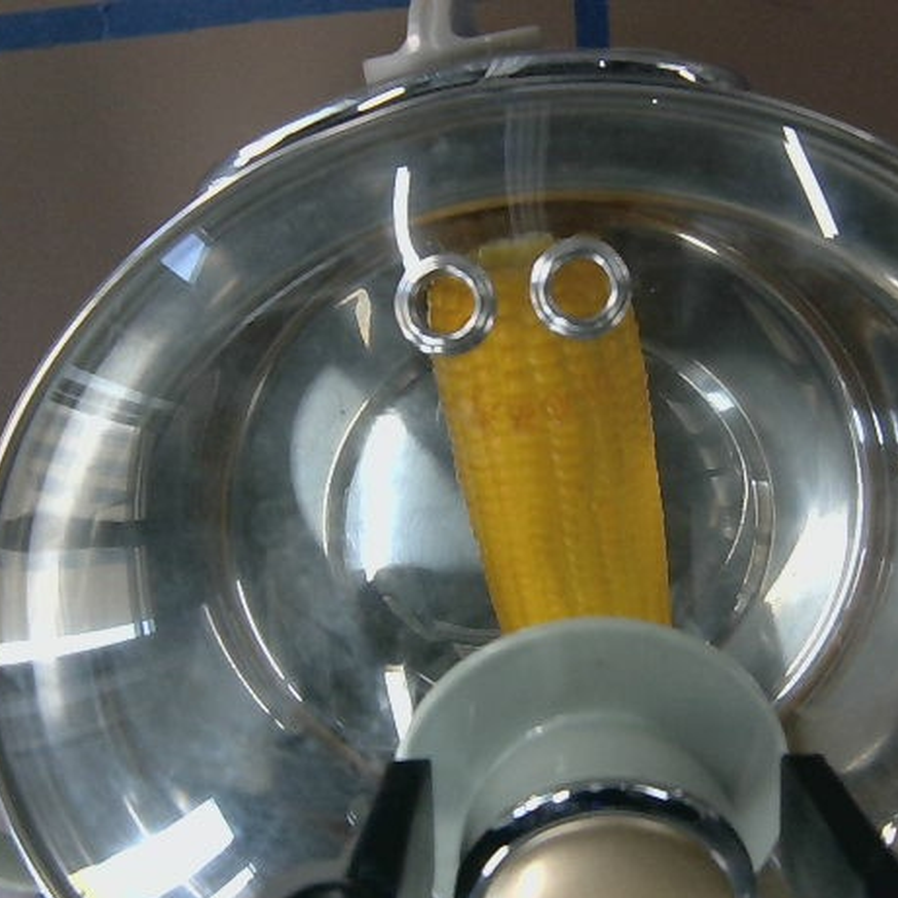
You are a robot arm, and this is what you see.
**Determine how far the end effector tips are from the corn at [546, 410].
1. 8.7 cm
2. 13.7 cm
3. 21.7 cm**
1. 8.7 cm

